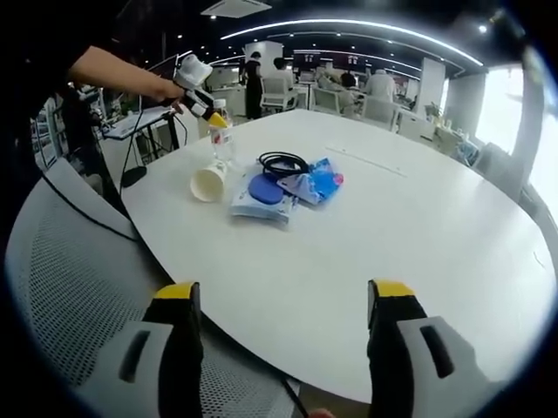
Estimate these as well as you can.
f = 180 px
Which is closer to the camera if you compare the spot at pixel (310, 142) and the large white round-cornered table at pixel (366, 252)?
The large white round-cornered table at pixel (366, 252)
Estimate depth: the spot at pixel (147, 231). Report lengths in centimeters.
Approx. 28.0 cm
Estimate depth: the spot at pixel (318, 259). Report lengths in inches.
Approx. 10.1 in
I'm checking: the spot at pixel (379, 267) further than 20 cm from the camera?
Yes
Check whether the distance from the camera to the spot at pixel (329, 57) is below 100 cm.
No
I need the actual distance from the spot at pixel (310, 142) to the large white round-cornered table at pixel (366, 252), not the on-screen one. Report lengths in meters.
Approx. 0.473 m
